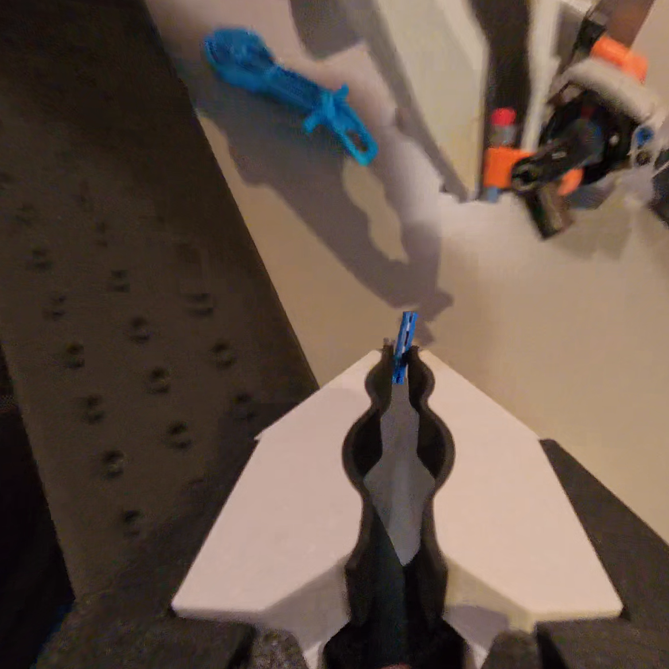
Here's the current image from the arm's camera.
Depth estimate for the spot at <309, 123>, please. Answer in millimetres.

215

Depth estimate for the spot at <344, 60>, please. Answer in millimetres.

242

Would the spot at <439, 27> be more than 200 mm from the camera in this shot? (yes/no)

No

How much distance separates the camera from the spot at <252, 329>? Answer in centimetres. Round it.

18

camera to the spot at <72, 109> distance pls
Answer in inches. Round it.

9

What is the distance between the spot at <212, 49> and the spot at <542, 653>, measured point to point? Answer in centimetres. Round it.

26

